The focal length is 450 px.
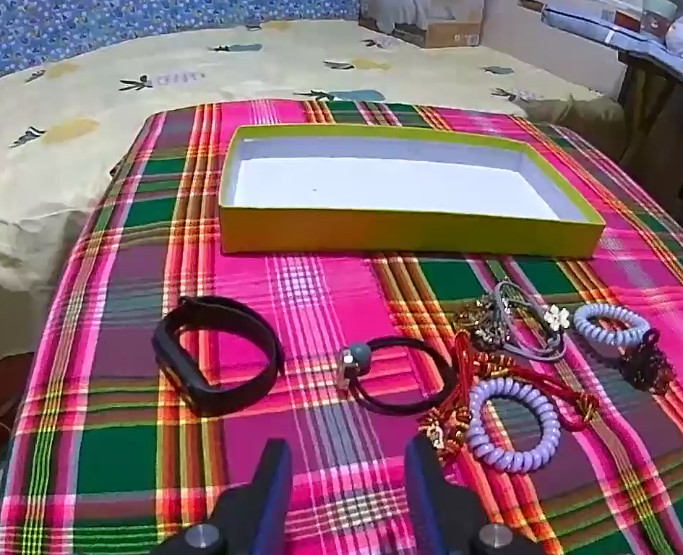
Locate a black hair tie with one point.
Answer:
[396, 375]

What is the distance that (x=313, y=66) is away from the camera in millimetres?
1012

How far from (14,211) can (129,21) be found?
105.6 centimetres

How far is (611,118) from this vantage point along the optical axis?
3.543ft

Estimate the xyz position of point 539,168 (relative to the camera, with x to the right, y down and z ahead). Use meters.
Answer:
(0.187, -0.108, 0.387)

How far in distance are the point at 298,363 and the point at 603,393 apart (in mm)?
171

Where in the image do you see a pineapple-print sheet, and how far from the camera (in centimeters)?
(13, 180), 49.1 centimeters

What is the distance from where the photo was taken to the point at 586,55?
46.91 inches

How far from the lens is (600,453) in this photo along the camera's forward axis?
0.180 m

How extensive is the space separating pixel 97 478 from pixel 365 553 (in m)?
0.115

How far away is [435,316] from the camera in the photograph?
0.250 m

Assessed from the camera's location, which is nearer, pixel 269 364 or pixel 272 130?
pixel 269 364

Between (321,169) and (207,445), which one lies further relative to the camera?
(321,169)

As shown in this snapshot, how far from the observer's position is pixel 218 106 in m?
0.503

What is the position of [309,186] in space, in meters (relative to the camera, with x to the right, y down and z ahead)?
(-0.025, -0.074, 0.352)

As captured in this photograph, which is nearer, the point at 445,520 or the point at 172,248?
the point at 445,520

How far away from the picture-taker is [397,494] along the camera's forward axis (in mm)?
164

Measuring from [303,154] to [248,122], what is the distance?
0.116m

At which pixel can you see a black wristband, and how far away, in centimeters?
(217, 357), 21.3 centimeters

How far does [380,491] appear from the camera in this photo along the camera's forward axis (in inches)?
6.47
